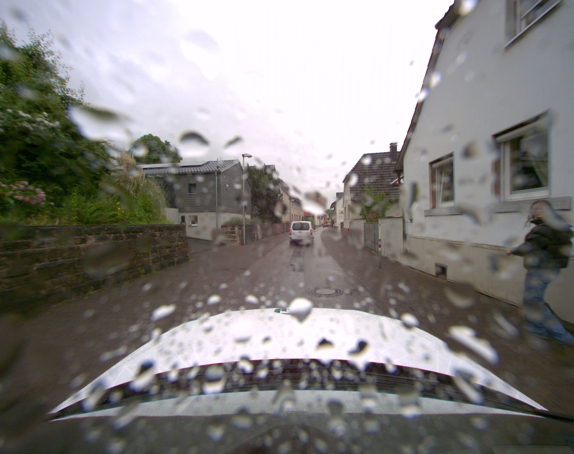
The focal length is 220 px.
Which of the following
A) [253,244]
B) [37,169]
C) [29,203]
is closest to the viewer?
[29,203]

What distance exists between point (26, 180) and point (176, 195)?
11.4 meters

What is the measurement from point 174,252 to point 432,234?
827 centimetres

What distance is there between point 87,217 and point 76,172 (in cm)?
124

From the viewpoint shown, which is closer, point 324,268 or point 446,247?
point 446,247

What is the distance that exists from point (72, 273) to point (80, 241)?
668 millimetres

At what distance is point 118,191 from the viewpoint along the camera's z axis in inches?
322

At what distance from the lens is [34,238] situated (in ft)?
13.0

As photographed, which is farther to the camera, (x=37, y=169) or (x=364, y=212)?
(x=364, y=212)

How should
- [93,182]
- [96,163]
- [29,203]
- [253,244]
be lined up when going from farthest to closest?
[253,244] > [93,182] > [96,163] > [29,203]

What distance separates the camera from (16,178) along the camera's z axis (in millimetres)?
4601

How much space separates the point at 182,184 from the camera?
1595cm

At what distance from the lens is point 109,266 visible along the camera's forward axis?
5.38 m

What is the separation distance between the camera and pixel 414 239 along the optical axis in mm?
6790

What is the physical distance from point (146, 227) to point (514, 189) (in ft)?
29.5

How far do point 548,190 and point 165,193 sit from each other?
11.2 m

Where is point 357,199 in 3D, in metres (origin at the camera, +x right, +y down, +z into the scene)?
(6.09, -2.33, 18.96)

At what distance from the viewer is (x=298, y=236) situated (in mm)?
16220

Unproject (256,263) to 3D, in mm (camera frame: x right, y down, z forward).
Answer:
(-1193, 1403, 8786)

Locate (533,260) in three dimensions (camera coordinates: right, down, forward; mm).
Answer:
(2979, 393, 2655)

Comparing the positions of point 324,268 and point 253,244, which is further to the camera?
point 253,244

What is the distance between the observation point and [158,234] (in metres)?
7.33

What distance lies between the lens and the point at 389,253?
925 cm
